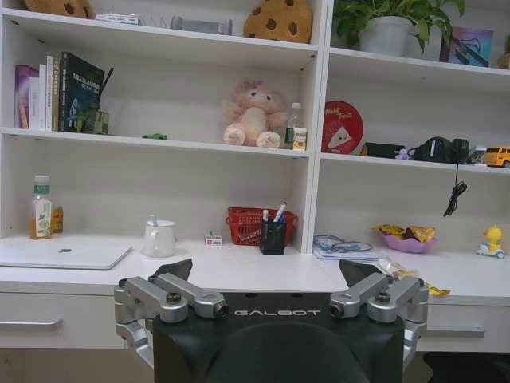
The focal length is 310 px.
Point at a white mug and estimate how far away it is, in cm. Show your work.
Location: (160, 237)
Opposite edges: (158, 220), (158, 257)
Size in the image = 257 - 220 = 37 px
Actual size: about 10.7 cm
Distance = focal length * actual size / size in the image = 310 * 10.7 / 37 = 89.6 cm
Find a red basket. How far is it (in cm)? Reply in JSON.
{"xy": [245, 219], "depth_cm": 109.7}
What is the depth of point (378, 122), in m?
1.304
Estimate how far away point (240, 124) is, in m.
1.123
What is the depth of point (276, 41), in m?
1.108
